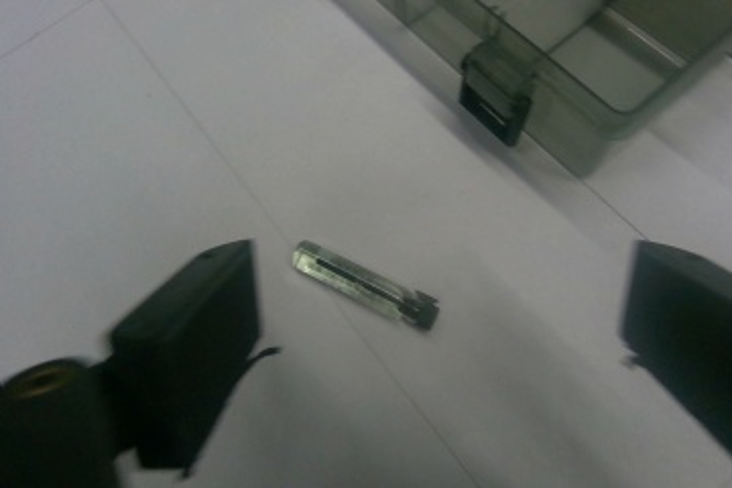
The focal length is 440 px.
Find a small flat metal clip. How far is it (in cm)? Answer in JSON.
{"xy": [369, 281], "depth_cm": 14.9}
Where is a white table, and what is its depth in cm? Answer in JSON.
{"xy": [92, 153], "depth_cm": 18.0}
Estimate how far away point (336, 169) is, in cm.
16.6
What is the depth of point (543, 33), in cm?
17.2
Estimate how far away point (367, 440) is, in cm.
13.6
